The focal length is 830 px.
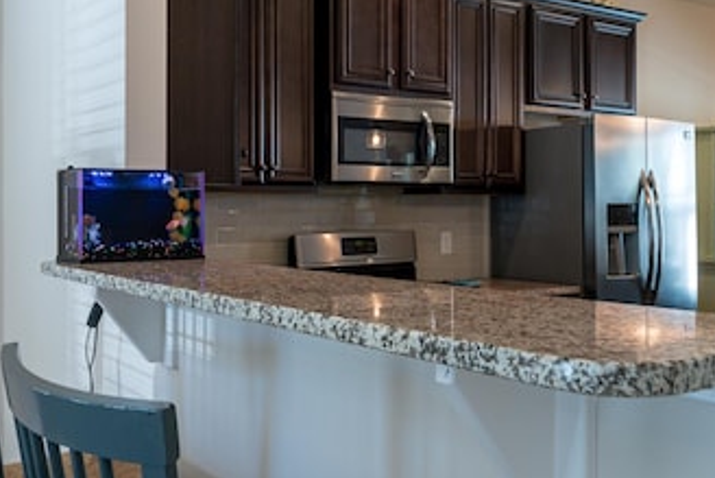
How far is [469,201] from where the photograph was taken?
459cm

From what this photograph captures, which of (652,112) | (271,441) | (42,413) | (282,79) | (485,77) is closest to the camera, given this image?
(42,413)

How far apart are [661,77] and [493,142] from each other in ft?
6.02

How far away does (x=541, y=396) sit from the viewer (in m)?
1.12

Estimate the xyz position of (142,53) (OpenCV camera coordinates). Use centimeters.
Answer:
(-59, -51, 222)

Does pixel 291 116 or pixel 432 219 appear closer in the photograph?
pixel 291 116

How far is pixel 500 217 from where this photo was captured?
4.62 meters

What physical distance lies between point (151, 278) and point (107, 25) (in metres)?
1.02

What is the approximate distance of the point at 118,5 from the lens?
7.28 ft

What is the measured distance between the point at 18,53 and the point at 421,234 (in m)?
2.20

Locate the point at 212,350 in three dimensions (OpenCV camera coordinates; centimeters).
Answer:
(-34, 26, 194)

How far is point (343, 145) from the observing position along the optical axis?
351 centimetres

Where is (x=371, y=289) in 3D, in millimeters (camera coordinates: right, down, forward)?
(21, 82, 1376)

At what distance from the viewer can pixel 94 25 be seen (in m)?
2.38

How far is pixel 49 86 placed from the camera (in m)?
2.75

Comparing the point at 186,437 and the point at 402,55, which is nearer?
the point at 186,437

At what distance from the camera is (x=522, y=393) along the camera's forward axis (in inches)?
43.8

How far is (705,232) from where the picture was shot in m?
5.13

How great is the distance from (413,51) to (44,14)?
1.62m

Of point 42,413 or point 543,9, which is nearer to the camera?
point 42,413

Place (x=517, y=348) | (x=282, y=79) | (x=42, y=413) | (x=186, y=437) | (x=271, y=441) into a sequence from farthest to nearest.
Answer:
(x=282, y=79) > (x=186, y=437) > (x=271, y=441) > (x=42, y=413) > (x=517, y=348)

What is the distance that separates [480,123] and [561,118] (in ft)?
2.19

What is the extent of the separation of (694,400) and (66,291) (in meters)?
2.12
